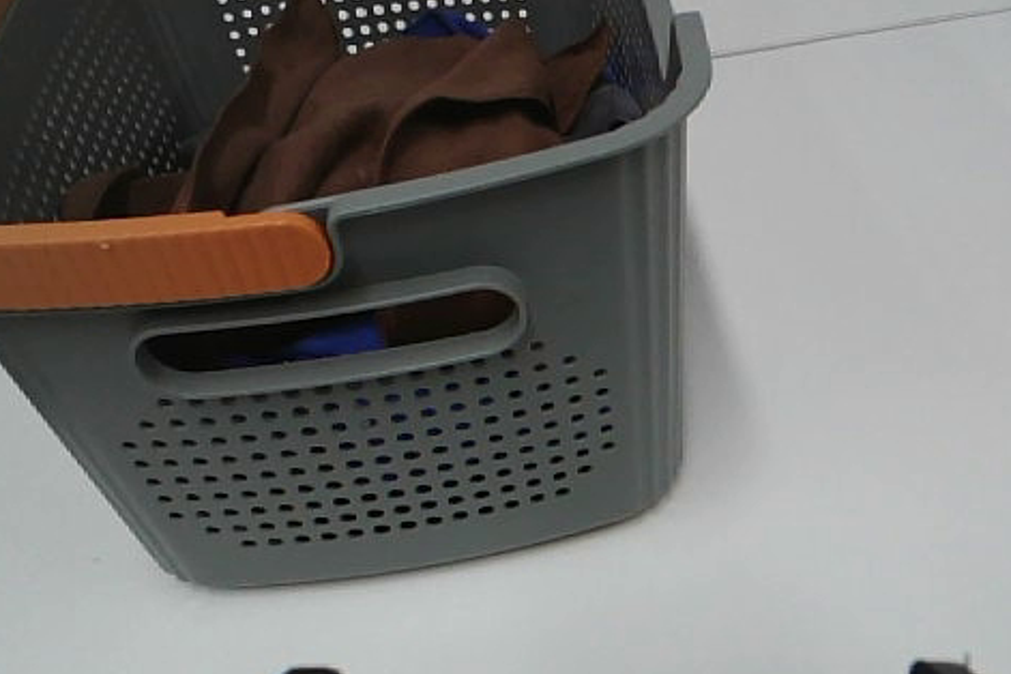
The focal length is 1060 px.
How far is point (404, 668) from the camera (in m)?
0.418
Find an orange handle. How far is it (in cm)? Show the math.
Position in the image: (134, 256)
Edge pixels: (135, 218), (140, 306)
Size in the image = sqrt((140 - 135)^2 + (306 - 218)^2) = 88 px
True size: about 2.5 cm
Depth = focal length * true size / size in the image = 1060 * 2.5 / 88 = 30.1 cm
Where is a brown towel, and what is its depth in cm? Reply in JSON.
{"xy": [434, 104], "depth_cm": 41.6}
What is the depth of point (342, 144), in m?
0.407
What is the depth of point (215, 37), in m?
0.602
